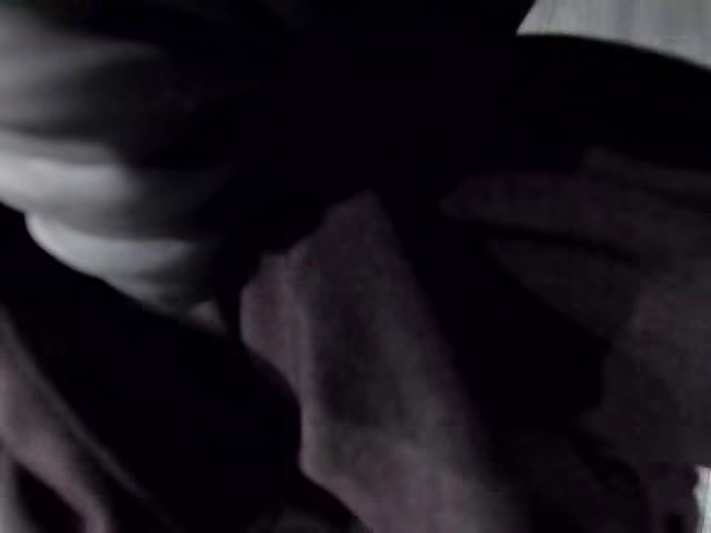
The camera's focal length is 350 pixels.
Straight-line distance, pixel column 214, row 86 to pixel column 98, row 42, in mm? 14 mm
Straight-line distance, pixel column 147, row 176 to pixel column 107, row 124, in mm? 8 mm
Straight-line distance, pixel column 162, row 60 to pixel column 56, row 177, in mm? 23 mm
